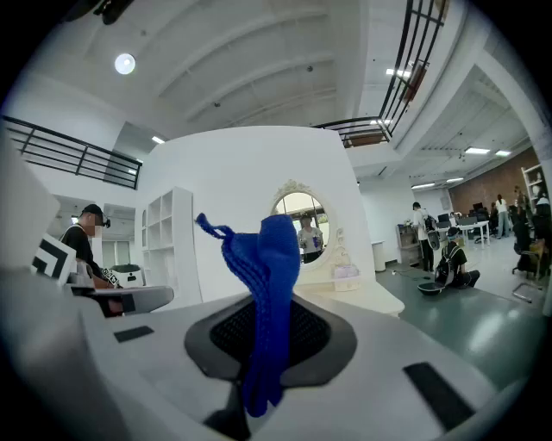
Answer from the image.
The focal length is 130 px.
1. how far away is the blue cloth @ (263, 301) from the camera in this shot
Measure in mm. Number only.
80
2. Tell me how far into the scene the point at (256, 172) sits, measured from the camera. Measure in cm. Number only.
110.2
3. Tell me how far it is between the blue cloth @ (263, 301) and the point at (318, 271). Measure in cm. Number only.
88.5
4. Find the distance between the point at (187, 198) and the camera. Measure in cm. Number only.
127.7
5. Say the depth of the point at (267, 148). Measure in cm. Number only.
111.3
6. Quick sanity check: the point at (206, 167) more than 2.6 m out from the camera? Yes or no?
No.
